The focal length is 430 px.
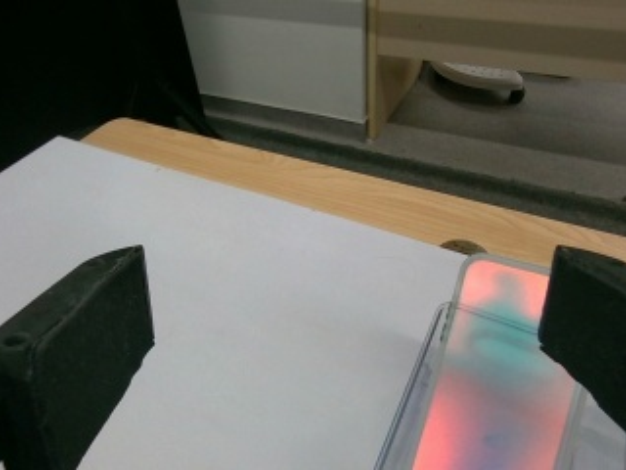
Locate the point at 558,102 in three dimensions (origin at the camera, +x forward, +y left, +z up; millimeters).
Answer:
(1689, -974, 524)

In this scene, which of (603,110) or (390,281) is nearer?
(390,281)

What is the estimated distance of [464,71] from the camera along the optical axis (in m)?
1.68

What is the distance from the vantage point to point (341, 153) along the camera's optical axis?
1585 mm

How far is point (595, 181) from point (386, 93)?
0.75m

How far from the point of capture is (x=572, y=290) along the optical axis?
0.09 meters

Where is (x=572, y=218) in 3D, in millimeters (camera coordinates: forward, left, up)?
(1254, -762, 49)

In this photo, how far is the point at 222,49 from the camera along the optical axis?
1604 millimetres

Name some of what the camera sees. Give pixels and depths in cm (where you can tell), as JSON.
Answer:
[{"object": "phone", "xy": [490, 382], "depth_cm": 22.9}, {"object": "clear tray", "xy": [407, 412]}]

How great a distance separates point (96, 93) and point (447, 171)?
1195mm

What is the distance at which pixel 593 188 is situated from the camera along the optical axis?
132.9 centimetres

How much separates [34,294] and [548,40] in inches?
51.03

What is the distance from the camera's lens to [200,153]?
55.6 cm

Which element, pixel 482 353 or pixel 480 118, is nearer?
pixel 482 353

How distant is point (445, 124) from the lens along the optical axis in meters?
1.65

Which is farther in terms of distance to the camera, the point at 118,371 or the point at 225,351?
the point at 225,351

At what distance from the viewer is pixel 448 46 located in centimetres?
126.4

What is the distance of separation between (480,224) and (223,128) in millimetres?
1507
